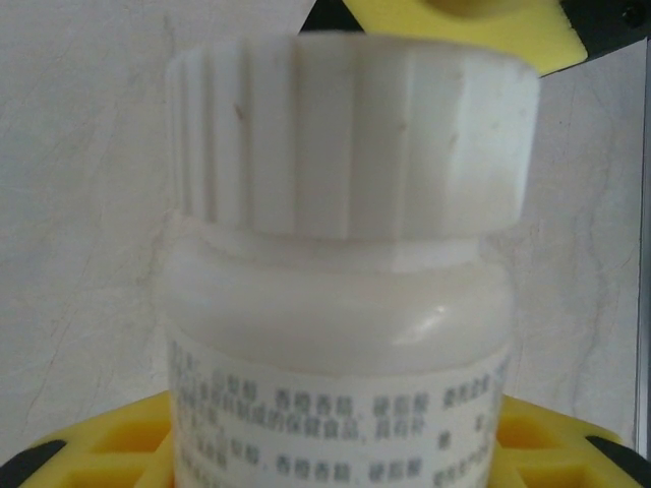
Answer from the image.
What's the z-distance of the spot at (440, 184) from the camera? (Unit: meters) 0.049 meters
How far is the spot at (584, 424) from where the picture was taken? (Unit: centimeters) 6.6 centimeters
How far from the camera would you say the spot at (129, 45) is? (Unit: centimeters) 33.4 centimeters
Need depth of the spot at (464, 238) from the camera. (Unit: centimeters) 5.3 centimeters
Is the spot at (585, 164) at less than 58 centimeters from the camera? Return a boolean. True
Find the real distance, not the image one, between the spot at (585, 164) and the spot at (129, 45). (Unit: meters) 0.416 meters
